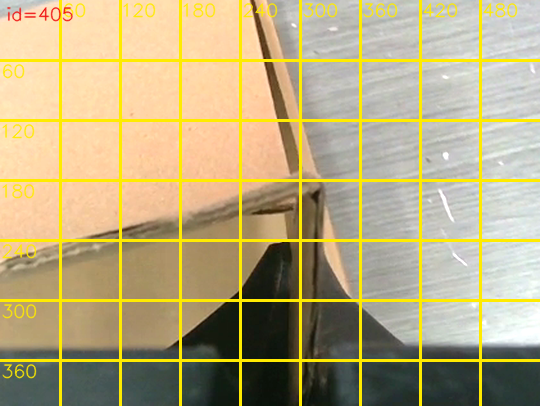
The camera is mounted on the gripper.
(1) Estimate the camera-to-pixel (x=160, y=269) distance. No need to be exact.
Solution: 28 cm
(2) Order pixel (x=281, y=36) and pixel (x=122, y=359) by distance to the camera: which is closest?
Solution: pixel (x=122, y=359)
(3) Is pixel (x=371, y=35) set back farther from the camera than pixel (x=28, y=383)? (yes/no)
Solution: yes
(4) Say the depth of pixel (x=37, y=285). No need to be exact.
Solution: 29 cm
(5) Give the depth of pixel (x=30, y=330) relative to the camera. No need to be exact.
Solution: 29 cm
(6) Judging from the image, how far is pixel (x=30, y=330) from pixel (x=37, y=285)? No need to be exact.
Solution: 2 cm
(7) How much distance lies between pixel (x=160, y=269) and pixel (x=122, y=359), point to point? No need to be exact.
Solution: 25 cm
